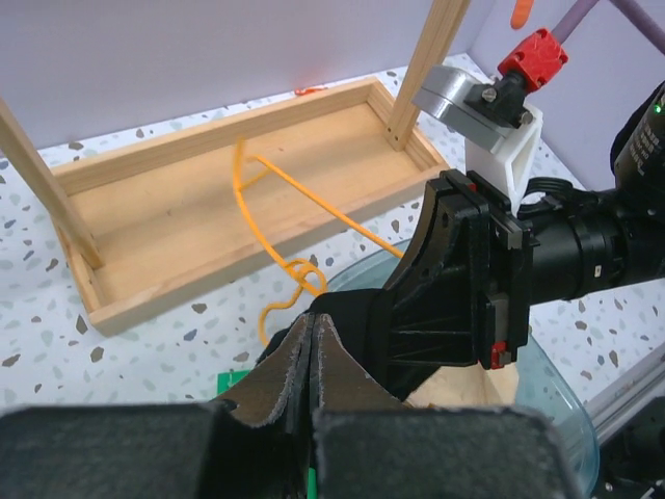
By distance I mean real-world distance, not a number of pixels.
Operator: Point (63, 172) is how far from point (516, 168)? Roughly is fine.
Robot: 58 cm.
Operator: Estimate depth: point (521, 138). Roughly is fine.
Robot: 18 cm.
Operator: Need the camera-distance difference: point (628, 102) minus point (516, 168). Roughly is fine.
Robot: 50 cm.
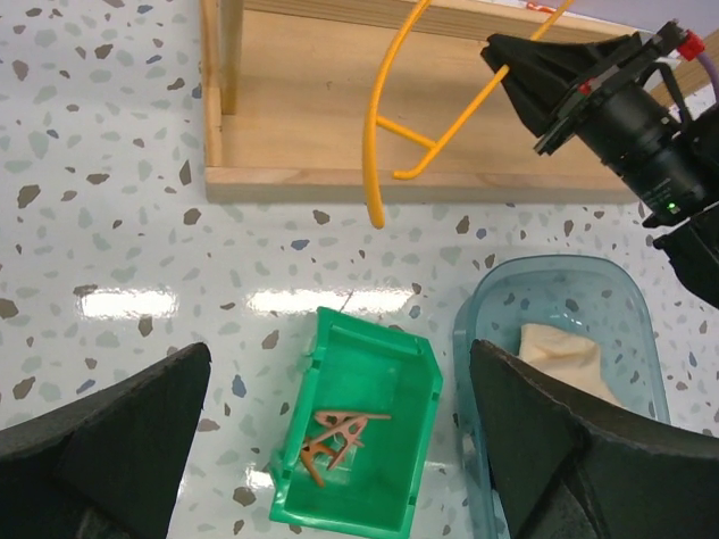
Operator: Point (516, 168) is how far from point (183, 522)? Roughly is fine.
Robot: 53 cm.
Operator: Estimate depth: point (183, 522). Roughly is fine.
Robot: 39 cm.
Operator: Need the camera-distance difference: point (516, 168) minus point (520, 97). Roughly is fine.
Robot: 19 cm.
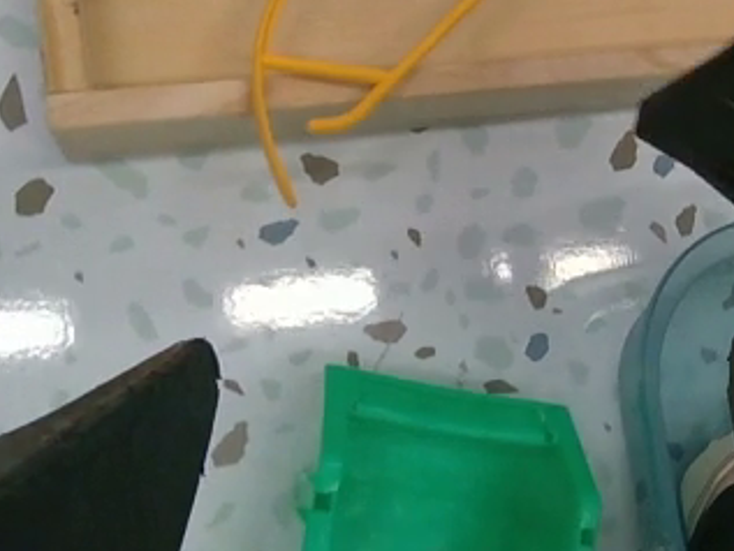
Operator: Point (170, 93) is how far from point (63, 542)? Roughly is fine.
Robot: 32 cm.
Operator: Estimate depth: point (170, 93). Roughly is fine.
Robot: 41 cm.
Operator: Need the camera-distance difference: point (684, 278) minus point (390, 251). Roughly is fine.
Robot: -7 cm.
